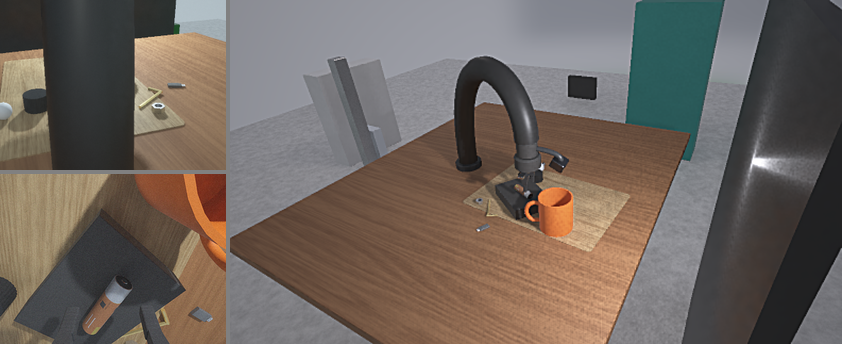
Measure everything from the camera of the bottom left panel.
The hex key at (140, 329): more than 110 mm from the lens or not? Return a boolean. true
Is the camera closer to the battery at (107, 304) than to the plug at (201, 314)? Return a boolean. true
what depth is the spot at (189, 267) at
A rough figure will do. about 17 cm
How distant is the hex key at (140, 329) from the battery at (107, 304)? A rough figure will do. about 12 cm
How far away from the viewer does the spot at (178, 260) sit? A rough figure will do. about 16 cm
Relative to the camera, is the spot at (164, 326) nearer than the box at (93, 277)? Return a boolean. false
